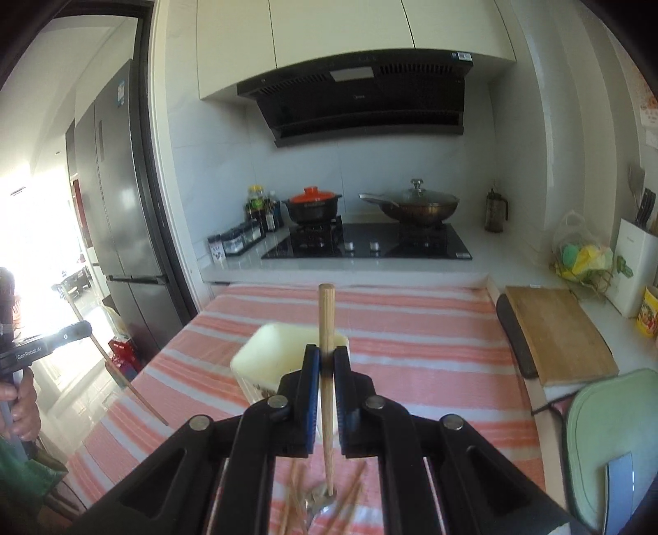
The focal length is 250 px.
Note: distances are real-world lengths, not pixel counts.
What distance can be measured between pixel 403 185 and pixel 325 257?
57.3 centimetres

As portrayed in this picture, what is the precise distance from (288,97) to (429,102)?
1.906ft

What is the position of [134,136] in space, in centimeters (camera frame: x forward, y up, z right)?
(61.8, 55.2, -71.0)

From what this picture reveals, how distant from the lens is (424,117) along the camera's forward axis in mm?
826

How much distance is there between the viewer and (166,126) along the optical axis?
2.095ft

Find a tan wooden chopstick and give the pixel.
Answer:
[326,321]

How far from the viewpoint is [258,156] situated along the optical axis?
119.8cm

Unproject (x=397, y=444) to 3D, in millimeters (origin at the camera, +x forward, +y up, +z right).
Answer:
(55, -42, 19)

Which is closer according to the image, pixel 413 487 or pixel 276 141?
pixel 413 487

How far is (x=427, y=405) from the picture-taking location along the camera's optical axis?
0.361 m

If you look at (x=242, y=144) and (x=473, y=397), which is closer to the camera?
(x=473, y=397)

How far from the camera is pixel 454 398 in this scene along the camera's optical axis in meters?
0.359

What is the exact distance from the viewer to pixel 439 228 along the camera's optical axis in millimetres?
837

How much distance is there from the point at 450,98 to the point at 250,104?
0.992 meters

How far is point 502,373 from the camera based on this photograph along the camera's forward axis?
0.378m

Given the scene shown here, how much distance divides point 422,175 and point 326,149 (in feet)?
1.552

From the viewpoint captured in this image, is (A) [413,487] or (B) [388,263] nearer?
(A) [413,487]

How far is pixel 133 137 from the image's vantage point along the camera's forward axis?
634 millimetres
